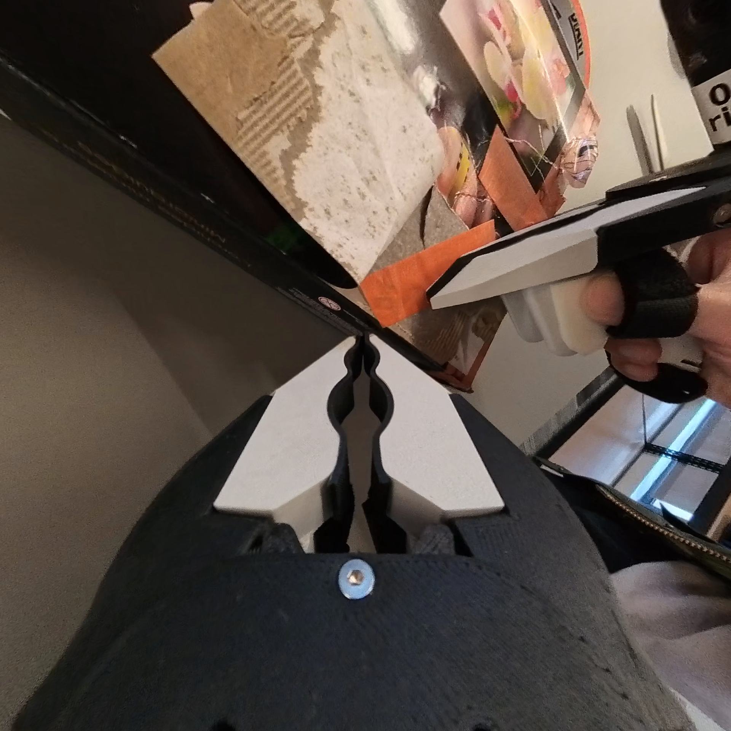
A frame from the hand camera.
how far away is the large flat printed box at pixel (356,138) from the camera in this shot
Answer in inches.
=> Roughly 4.3 in.
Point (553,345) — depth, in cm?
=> Roughly 14.6 cm.
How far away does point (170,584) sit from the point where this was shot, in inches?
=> Roughly 2.1 in.
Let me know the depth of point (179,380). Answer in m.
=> Roughly 0.158 m.
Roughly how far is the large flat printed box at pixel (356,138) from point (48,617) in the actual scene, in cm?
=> Roughly 25.3 cm.
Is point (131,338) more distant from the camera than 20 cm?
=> No.
